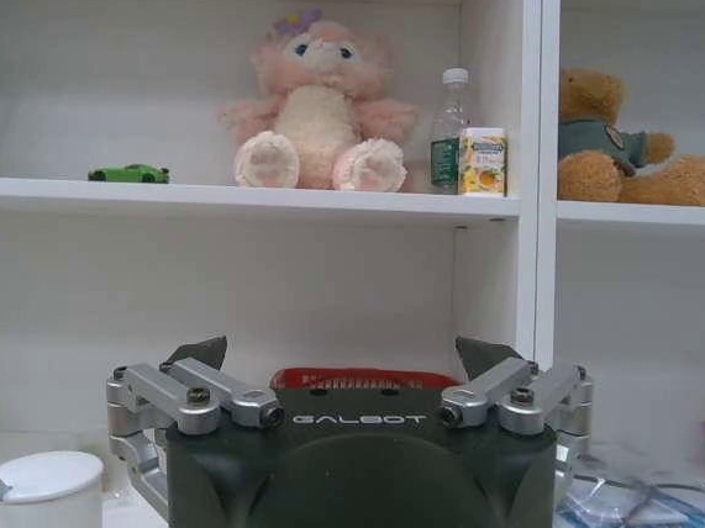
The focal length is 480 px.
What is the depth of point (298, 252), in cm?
71.6
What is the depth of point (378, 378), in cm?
69.6
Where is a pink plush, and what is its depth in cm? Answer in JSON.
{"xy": [319, 107], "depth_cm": 59.5}
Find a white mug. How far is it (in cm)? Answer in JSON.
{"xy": [48, 486], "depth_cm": 36.1}
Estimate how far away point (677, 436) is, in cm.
71.0
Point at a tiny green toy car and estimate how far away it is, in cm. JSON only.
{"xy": [126, 174], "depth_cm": 50.4}
